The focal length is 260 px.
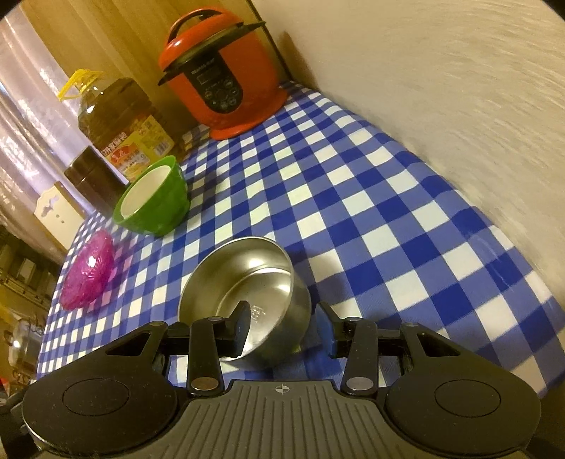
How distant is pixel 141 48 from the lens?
46.3 cm

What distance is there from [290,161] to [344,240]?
175 millimetres

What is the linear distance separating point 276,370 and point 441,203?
0.213 metres

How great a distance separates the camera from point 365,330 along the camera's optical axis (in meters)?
0.086

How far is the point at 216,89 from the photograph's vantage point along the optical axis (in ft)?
1.375

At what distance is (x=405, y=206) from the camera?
0.776 ft

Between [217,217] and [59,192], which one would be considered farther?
[59,192]

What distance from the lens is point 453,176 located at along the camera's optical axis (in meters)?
0.224

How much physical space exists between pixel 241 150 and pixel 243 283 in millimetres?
319

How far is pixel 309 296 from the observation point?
0.679 ft

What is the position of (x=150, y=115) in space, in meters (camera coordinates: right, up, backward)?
(-0.292, 0.286, -0.483)

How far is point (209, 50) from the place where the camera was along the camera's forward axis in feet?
1.184

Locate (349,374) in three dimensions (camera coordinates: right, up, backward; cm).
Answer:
(1.8, -3.4, -6.2)

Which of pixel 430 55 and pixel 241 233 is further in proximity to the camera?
pixel 241 233

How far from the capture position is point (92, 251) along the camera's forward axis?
44.0 cm

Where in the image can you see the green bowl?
(155, 201)

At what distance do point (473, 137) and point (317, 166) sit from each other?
20.5 cm

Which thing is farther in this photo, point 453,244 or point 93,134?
point 93,134
